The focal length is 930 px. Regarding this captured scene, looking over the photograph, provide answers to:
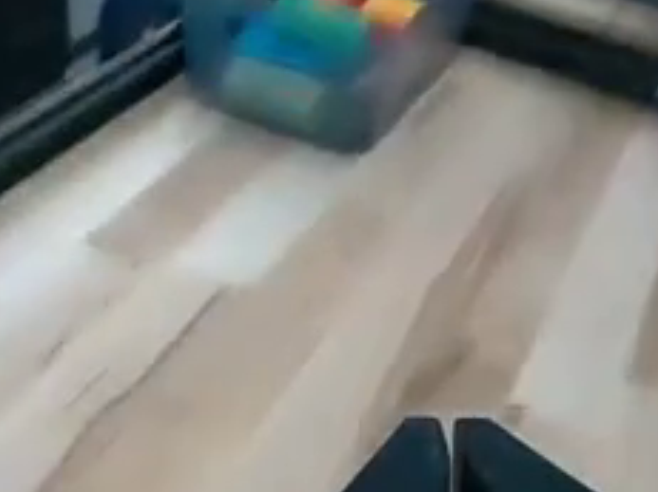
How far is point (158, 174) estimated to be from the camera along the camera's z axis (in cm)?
50.9

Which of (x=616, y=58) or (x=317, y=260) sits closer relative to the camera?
(x=317, y=260)

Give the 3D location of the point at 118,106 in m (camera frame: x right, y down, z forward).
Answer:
(-0.123, -0.081, 0.551)

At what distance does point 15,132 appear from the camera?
1.634ft

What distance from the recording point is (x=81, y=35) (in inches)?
96.27

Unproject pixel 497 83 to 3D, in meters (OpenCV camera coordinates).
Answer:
(0.118, -0.113, 0.646)

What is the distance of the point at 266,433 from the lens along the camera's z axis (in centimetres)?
37.6

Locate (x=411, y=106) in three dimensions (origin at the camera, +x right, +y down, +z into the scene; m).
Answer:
(0.055, -0.090, 0.605)

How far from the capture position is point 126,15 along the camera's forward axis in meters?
0.61

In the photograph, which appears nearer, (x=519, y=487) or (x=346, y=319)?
(x=519, y=487)

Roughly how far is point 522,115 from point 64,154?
29.3cm

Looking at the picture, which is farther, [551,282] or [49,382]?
[551,282]

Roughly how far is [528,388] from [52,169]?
274 millimetres

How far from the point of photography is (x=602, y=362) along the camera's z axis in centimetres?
43.5

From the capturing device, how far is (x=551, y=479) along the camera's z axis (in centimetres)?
8.5

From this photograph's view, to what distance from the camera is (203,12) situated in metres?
0.55

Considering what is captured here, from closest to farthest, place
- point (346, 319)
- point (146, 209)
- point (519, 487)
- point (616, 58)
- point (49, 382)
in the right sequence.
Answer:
point (519, 487) → point (49, 382) → point (346, 319) → point (146, 209) → point (616, 58)

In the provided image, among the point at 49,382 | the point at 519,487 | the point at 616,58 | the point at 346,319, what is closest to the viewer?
the point at 519,487

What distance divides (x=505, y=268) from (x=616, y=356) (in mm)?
76

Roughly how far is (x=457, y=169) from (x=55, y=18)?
176.6 cm

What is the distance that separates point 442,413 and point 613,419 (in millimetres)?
79

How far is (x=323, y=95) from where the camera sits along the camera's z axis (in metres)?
0.54

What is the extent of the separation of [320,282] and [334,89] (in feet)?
0.44
